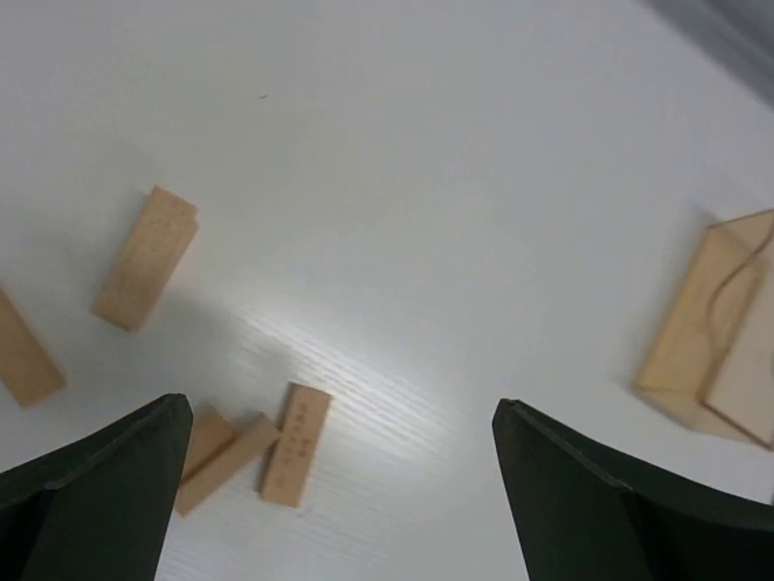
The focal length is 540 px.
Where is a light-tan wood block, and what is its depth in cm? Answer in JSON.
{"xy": [289, 466], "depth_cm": 33.8}
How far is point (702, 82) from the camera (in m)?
0.430
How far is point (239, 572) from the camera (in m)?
0.343
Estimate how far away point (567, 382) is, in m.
0.401
